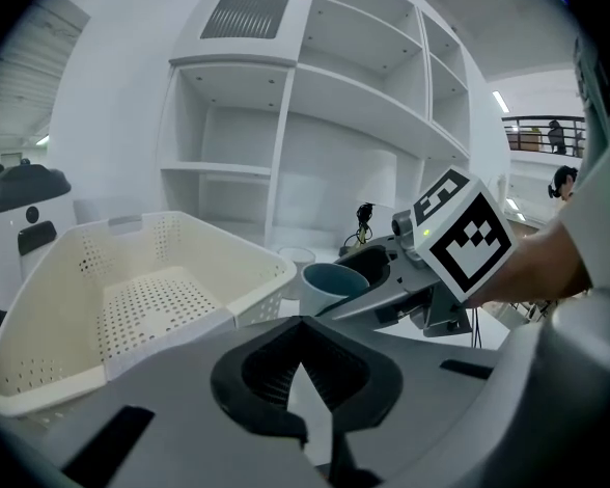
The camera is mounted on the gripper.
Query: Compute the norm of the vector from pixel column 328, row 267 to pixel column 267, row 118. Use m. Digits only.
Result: 0.540
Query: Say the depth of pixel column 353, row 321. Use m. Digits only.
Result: 0.126
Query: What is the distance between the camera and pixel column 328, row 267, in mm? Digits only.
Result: 206
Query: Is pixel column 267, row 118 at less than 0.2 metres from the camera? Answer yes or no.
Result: no
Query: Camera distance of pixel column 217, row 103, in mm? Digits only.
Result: 358
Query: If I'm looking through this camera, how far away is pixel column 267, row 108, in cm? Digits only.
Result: 40.8
